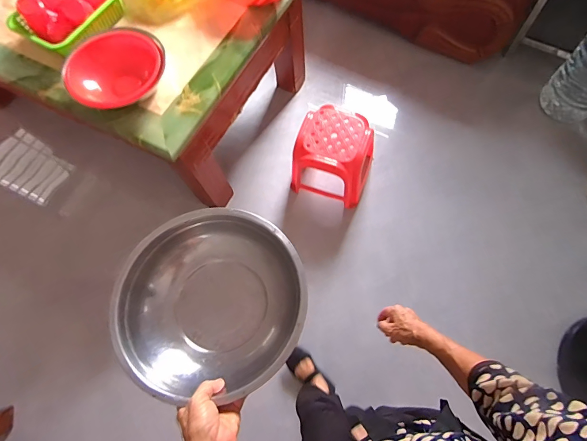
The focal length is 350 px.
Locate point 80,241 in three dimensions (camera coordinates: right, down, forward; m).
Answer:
(-0.886, 0.087, 1.547)

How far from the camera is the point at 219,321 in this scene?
1.783 feet

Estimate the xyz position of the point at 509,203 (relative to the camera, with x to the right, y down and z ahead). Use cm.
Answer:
(92.1, -7.2, 139.1)

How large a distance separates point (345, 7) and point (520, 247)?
56.04 inches

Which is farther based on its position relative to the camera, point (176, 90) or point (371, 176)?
point (371, 176)

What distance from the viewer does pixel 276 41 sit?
1292mm

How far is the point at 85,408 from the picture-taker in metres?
1.287

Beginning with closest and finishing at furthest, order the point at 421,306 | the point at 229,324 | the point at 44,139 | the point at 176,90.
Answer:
the point at 229,324, the point at 176,90, the point at 421,306, the point at 44,139

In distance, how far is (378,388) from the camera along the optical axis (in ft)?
4.036

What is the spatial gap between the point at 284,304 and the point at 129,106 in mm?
829

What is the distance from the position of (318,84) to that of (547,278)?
126.1cm

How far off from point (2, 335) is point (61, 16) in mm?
1108

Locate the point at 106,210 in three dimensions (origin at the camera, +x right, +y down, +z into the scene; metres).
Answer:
(-0.838, -0.047, 1.654)

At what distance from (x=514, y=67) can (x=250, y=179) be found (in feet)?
4.219

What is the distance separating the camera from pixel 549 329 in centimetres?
120.0

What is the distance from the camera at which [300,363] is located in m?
1.146

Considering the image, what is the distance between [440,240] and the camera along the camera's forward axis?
1371 millimetres

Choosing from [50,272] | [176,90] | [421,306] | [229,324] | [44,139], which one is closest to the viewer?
[229,324]

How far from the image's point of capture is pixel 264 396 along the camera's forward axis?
122.3 cm

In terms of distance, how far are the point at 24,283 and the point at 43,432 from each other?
53.7 centimetres

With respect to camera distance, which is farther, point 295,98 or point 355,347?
point 295,98

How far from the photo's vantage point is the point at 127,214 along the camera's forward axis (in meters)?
1.627

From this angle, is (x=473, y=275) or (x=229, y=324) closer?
(x=229, y=324)
